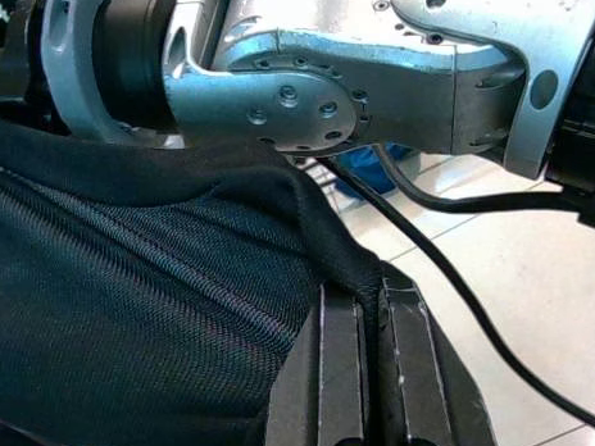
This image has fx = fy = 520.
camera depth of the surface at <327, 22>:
14 centimeters
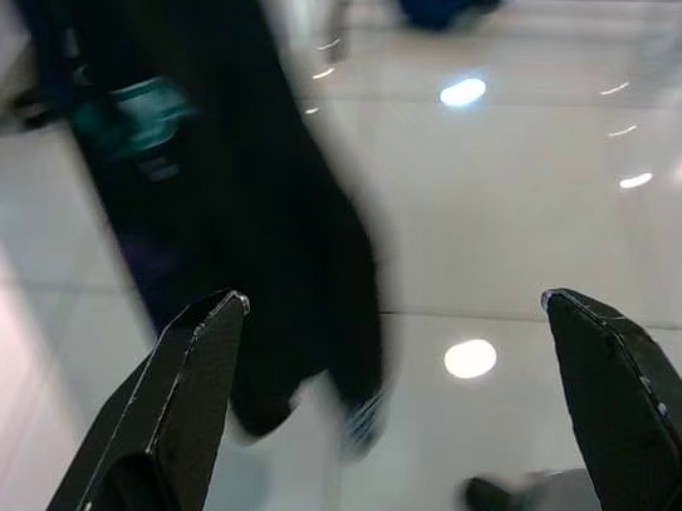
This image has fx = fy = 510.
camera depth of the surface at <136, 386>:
8 centimeters
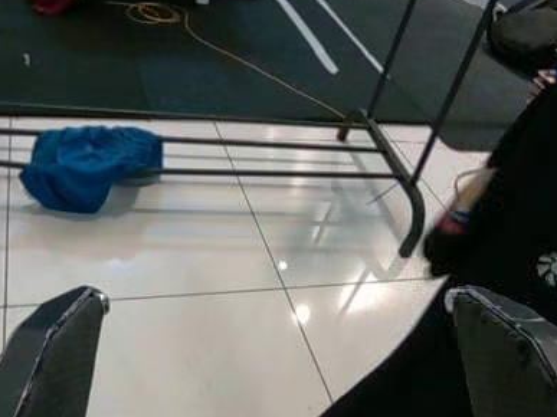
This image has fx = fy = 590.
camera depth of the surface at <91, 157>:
121 centimeters
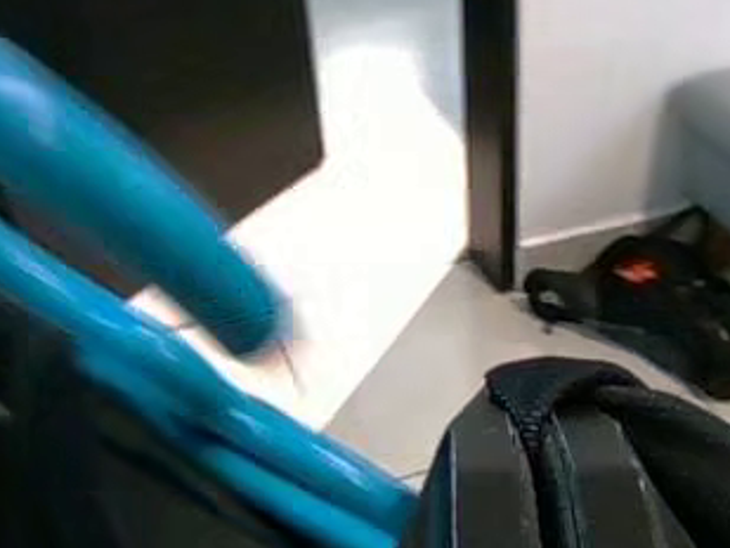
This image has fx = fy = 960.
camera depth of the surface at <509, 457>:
9 centimeters
